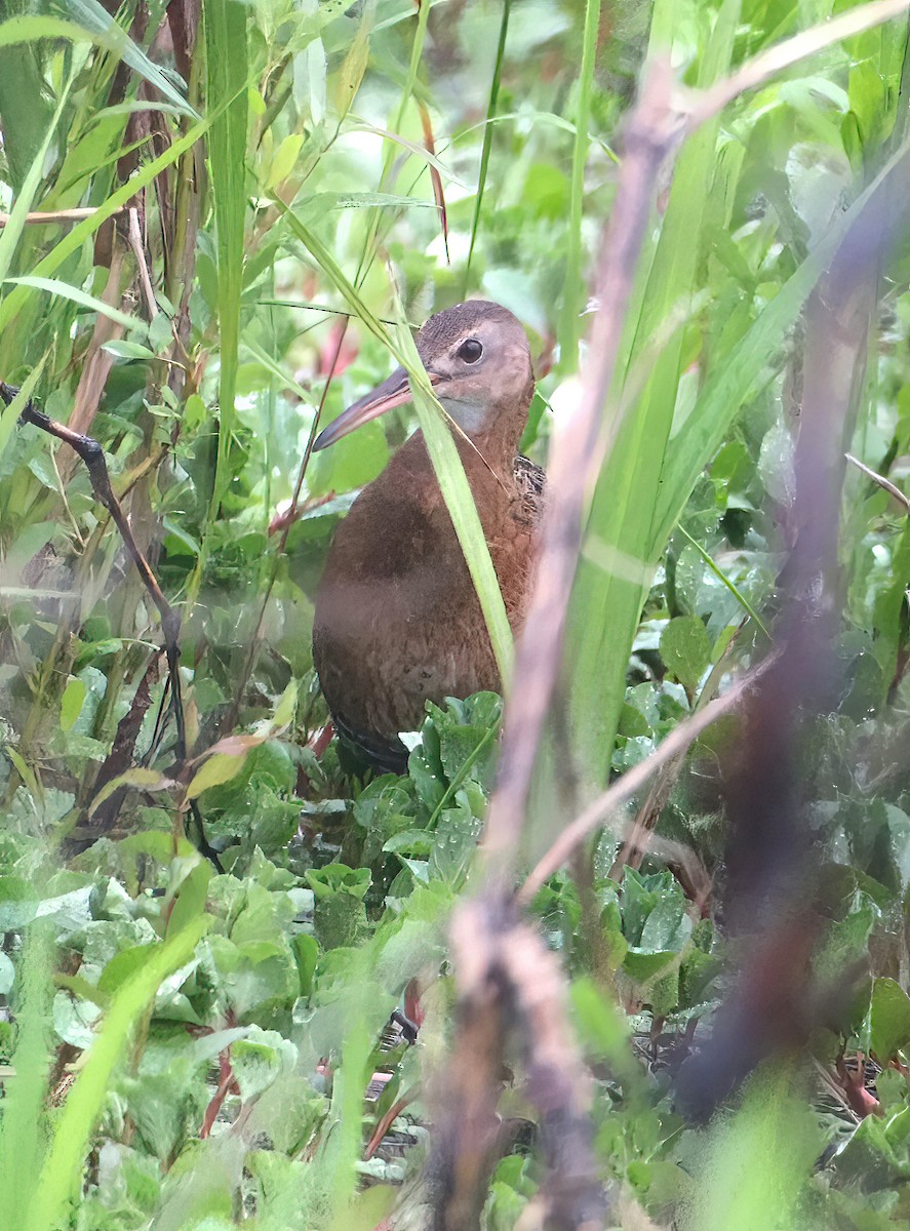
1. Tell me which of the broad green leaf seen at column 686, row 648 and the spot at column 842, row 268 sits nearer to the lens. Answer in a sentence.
In the depth comparison of the broad green leaf seen at column 686, row 648 and the spot at column 842, row 268, the closer one is the spot at column 842, row 268.
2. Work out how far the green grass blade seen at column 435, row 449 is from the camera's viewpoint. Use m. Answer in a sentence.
The range from the camera to the green grass blade seen at column 435, row 449 is 0.499 m.
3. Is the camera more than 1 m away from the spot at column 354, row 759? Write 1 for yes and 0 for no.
0
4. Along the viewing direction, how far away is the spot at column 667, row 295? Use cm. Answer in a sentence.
Measured from the camera, the spot at column 667, row 295 is 47.2 cm away.
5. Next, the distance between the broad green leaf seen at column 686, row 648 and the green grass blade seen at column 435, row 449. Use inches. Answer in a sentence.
The distance of the broad green leaf seen at column 686, row 648 from the green grass blade seen at column 435, row 449 is about 5.5 in.
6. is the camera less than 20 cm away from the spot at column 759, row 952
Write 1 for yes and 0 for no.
0
